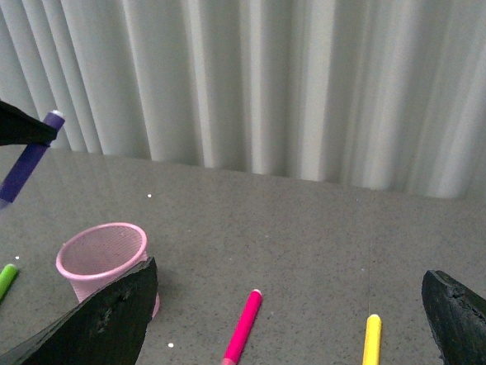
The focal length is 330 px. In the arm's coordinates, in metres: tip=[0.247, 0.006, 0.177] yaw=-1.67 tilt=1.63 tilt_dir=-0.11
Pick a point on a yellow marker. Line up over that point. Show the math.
Yellow marker: pixel (373, 334)
Spot straight below the gripper: below the image
Error right in the image ≈ 0.104 m
Error up in the image ≈ 0.171 m
Image right, in the arm's axes = (cos(yaw), sin(yaw)) = (cos(-1.67), sin(-1.67)) = (-0.099, -0.995)
Image up, in the arm's axes = (-sin(yaw), cos(yaw)) = (0.995, -0.099)
Move = error right · image right + error up · image up = 0.104 · (-0.099, -0.995) + 0.171 · (0.995, -0.099) = (0.160, -0.120) m
Target = tip + move = (0.247, 0.006) + (0.160, -0.120) = (0.407, -0.114) m
Length of the move = √(0.160² + (-0.120)²) = 0.200 m
Lined up to begin with (within 0.02 m)? 0.200 ≥ 0.02, so no
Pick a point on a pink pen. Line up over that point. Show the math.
Pink pen: pixel (237, 343)
Spot straight below the gripper: below the image
Error right in the image ≈ -0.042 m
Error up in the image ≈ 0.163 m
Image right, in the arm's axes = (cos(yaw), sin(yaw)) = (cos(-1.67), sin(-1.67)) = (-0.099, -0.995)
Image up, in the arm's axes = (-sin(yaw), cos(yaw)) = (0.995, -0.099)
Move = error right · image right + error up · image up = -0.042 · (-0.099, -0.995) + 0.163 · (0.995, -0.099) = (0.166, 0.026) m
Target = tip + move = (0.247, 0.006) + (0.166, 0.026) = (0.413, 0.032) m
Length of the move = √(0.166² + 0.026²) = 0.168 m
Lined up to begin with (within 0.02 m)? 0.168 ≥ 0.02, so no
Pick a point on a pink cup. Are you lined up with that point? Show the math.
Pink cup: pixel (105, 251)
Spot straight below the gripper: below the image
Error right in the image ≈ -0.200 m
Error up in the image ≈ 0.241 m
Image right, in the arm's axes = (cos(yaw), sin(yaw)) = (cos(-1.67), sin(-1.67)) = (-0.099, -0.995)
Image up, in the arm's axes = (-sin(yaw), cos(yaw)) = (0.995, -0.099)
Move = error right · image right + error up · image up = -0.200 · (-0.099, -0.995) + 0.241 · (0.995, -0.099) = (0.260, 0.175) m
Target = tip + move = (0.247, 0.006) + (0.260, 0.175) = (0.507, 0.181) m
Length of the move = √(0.260² + 0.175²) = 0.313 m
Lined up (within 0.02 m)? 0.313 ≥ 0.02, so no
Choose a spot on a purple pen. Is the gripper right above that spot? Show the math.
Purple pen: pixel (34, 152)
Spot straight below the gripper: below the image
Error right in the image ≈ -0.208 m
Error up in the image ≈ 0.194 m
Image right, in the arm's axes = (cos(yaw), sin(yaw)) = (cos(-1.67), sin(-1.67)) = (-0.099, -0.995)
Image up, in the arm's axes = (-sin(yaw), cos(yaw)) = (0.995, -0.099)
Move = error right · image right + error up · image up = -0.208 · (-0.099, -0.995) + 0.194 · (0.995, -0.099) = (0.214, 0.188) m
Target = tip + move = (0.247, 0.006) + (0.214, 0.188) = (0.461, 0.194) m
Length of the move = √(0.214² + 0.188²) = 0.285 m
Lined up (within 0.02 m)? 0.285 ≥ 0.02, so no
